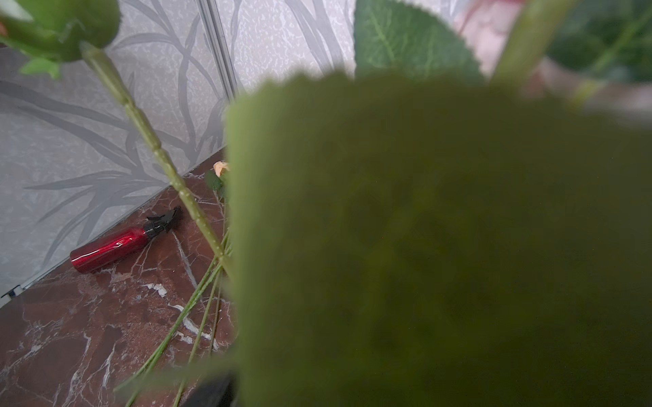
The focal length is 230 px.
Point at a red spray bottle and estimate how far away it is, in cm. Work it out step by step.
Pixel: (113, 247)
Edges: (123, 230), (133, 253)
Size in pixels = sqrt((133 - 123)^2 + (253 - 230)^2) = 25 px
True size ≈ 4.8 cm
Distance = focal length * true size / size in pixels = 230 * 4.8 / 25 = 44.2 cm
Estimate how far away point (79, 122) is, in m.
0.483
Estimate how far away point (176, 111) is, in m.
0.636
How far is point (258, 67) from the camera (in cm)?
64.1
